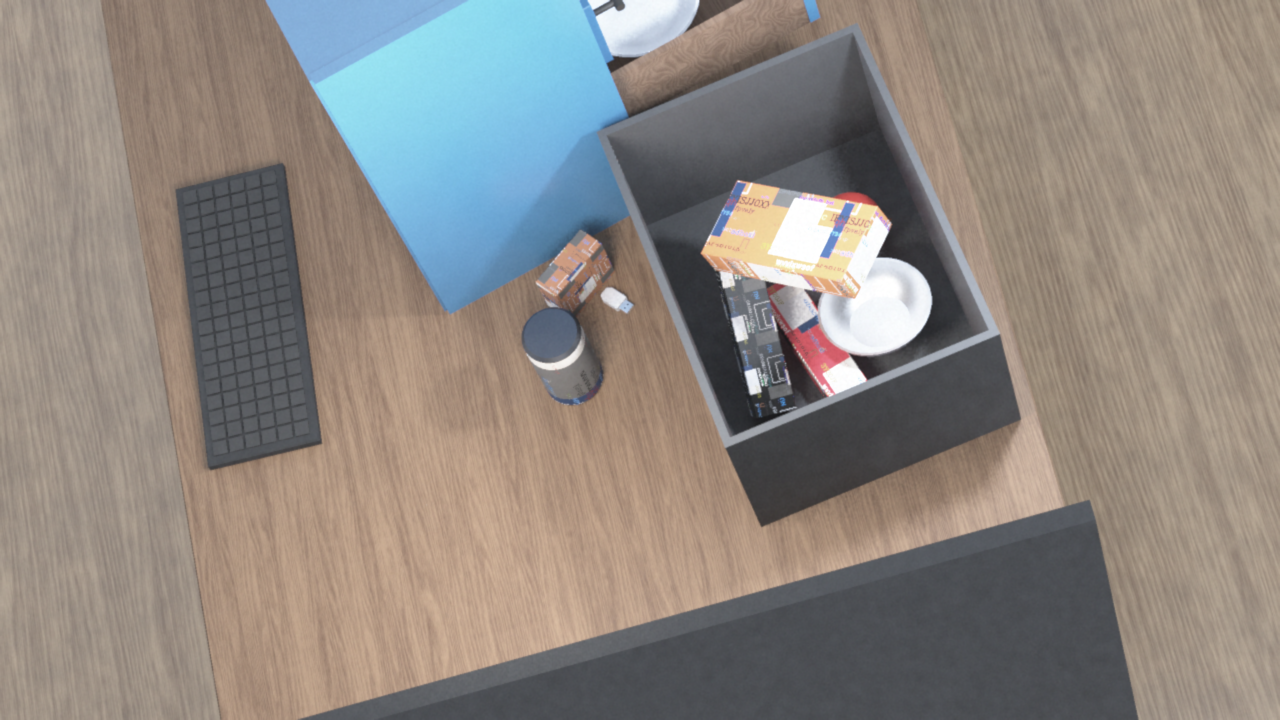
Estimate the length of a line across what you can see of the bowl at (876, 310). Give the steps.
Actual span ≈ 12.2 cm
Endpoints: (830, 341), (924, 279)
Span in the image = √((924 − 830)² + (341 − 279)²) = 113 px
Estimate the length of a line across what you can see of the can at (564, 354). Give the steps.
Actual span ≈ 6.4 cm
Endpoints: (535, 369), (589, 343)
Span in the image = √((589 − 535)² + (369 − 343)²) = 60 px
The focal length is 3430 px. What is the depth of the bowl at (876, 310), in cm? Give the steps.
Distance = focal length × actual span ÷ span in the image = 3430 × 12.2 ÷ 113 = 370.3 cm
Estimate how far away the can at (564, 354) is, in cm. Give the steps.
Distance = focal length × actual span ÷ span in the image = 3430 × 6.4 ÷ 60 = 365.9 cm
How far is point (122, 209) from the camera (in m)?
5.110
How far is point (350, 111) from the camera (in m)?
3.429
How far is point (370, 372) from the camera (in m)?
3.832
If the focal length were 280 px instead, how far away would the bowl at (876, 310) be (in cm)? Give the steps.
Distance = focal length × actual span ÷ span in the image = 280 × 12.2 ÷ 113 = 30.2 cm
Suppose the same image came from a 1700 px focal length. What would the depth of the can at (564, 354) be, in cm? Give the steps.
Distance = focal length × actual span ÷ span in the image = 1700 × 6.4 ÷ 60 = 181.3 cm
